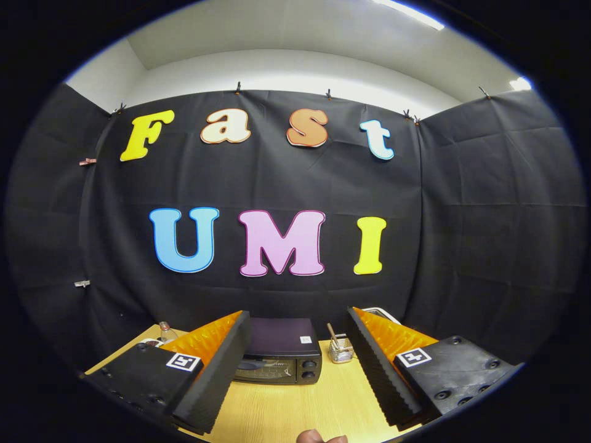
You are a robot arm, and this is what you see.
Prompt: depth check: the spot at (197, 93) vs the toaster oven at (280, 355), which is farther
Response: spot at (197, 93)

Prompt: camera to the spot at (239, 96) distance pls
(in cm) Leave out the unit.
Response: 80.6

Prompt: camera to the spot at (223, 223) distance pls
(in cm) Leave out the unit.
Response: 78.6

